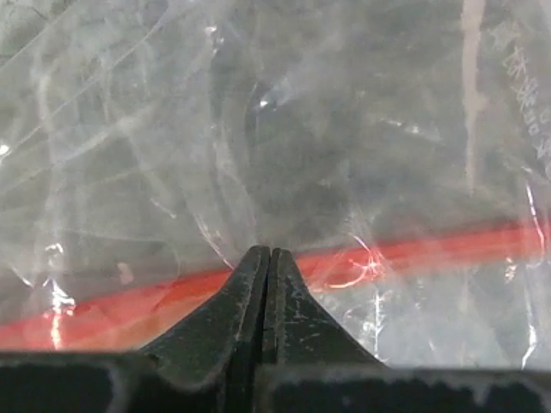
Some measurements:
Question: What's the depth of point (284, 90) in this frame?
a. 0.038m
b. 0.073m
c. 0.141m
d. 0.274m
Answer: c

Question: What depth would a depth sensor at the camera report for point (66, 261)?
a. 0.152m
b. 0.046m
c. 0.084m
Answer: a

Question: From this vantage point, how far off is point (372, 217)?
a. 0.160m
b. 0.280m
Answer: a

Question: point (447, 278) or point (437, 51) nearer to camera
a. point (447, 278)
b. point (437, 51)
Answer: b

